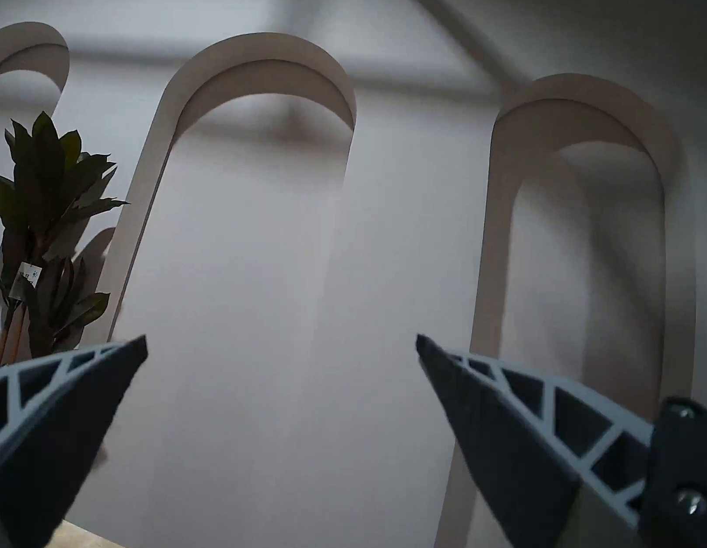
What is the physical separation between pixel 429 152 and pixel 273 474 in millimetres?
1265

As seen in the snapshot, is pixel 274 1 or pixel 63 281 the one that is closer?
pixel 63 281

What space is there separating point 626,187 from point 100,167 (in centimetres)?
200.8

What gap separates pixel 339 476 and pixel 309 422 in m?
0.184

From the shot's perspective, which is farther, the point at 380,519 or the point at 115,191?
the point at 115,191

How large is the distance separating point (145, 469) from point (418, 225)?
52.23 inches

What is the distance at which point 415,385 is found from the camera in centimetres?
138.3

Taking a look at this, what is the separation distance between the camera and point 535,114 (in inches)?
70.31

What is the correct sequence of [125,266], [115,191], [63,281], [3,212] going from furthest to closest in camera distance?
[125,266], [115,191], [63,281], [3,212]

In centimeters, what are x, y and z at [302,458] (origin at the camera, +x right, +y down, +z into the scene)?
(-14.9, 57.8, 133.4)

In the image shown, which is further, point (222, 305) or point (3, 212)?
point (222, 305)

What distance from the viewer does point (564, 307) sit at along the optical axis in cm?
163.6

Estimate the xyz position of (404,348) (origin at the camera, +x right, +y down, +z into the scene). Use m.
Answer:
(0.168, 0.238, 1.404)

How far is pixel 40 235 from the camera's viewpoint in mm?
1269

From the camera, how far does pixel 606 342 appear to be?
5.298ft

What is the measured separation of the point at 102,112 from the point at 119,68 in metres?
0.223

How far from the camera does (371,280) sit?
144.3cm

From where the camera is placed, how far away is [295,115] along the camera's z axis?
1762 mm

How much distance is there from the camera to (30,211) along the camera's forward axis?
1203 millimetres

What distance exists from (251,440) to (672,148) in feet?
6.428

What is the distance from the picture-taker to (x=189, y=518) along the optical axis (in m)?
1.459

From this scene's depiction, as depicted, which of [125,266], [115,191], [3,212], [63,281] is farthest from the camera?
[125,266]

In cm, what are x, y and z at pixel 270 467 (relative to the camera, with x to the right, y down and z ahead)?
(-27.8, 69.1, 150.3)
